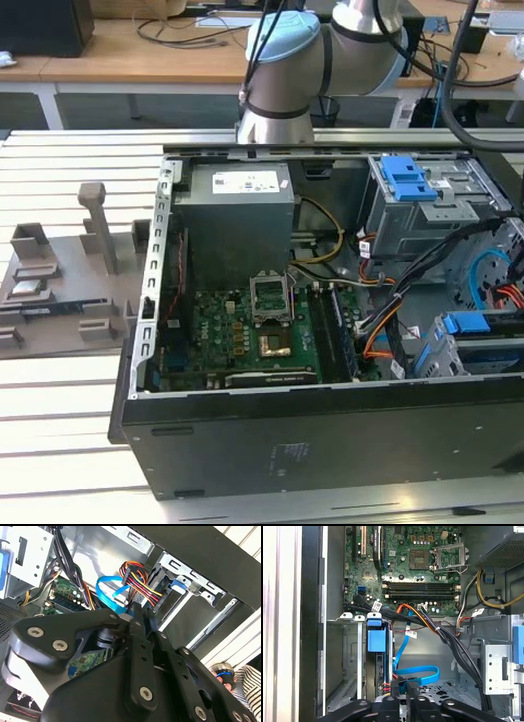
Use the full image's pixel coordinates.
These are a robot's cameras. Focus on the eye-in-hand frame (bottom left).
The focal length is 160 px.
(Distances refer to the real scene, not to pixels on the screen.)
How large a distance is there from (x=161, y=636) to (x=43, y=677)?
9.0cm

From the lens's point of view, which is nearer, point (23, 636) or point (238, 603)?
point (23, 636)

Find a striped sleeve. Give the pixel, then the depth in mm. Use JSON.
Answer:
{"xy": [249, 687], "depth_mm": 664}

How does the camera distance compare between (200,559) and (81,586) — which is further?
(81,586)

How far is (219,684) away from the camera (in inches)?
3.92

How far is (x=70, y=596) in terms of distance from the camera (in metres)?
0.338

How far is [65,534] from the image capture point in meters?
0.243

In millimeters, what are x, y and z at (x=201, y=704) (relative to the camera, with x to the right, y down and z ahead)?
(32, 37, 73)

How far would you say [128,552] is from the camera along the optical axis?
312 millimetres

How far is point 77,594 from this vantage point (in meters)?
0.333

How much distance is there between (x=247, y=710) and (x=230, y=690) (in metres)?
0.419

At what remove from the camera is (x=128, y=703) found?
0.063 metres

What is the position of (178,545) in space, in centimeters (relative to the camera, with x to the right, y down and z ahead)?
(4.4, -7.0, 14.4)

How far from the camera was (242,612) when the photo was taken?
17.5cm

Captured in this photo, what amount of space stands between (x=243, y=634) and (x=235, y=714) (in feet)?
1.273

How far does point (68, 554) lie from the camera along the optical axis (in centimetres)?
20.1

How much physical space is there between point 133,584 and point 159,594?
3.3 cm

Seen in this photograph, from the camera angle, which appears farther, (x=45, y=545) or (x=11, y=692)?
(x=11, y=692)
